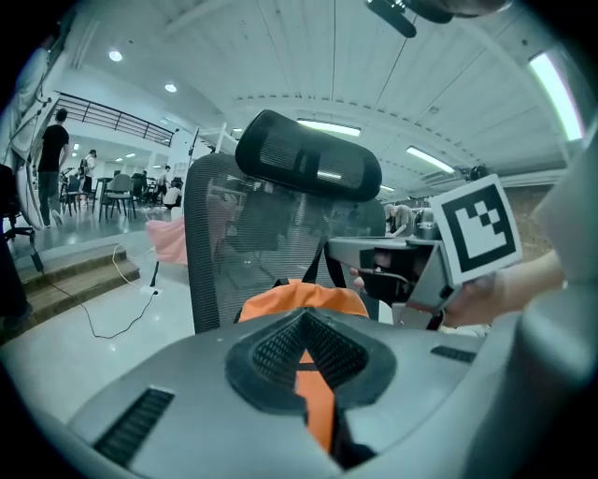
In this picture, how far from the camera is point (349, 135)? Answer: 272.8cm
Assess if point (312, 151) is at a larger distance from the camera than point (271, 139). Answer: yes
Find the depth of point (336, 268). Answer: 19.8cm
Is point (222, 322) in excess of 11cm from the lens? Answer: yes
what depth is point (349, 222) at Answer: 38.2cm
